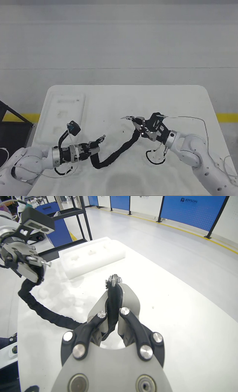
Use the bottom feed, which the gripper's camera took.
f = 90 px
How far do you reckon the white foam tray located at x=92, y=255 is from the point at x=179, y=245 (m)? About 1.907m, straight-line.
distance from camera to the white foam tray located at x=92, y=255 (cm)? Somewhere near 44.2cm.
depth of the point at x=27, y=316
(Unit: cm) About 29.9cm from the camera.
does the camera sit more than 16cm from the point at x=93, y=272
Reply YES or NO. YES.
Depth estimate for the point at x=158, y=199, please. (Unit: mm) About 2156mm.
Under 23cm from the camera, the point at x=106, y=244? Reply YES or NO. NO.
